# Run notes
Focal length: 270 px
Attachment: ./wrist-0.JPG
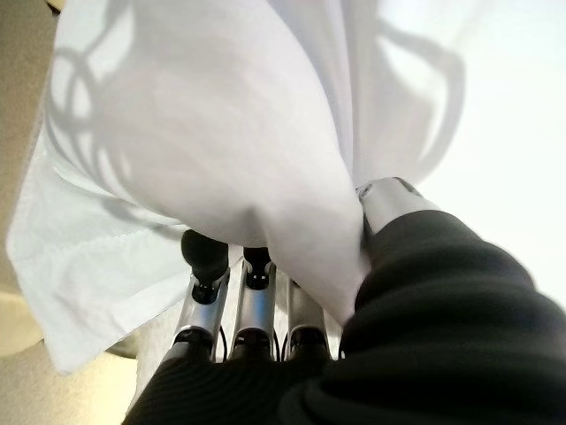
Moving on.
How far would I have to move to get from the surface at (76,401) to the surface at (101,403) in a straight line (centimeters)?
3.4
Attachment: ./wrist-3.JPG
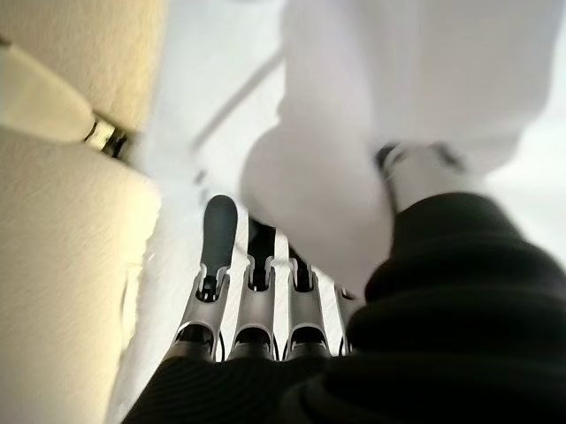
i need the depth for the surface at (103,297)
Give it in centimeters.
43.5
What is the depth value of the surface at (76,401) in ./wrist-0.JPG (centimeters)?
35.9
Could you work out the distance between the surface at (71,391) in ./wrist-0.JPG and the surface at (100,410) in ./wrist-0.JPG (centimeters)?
4.7
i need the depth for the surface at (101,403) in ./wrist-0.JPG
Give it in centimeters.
35.9
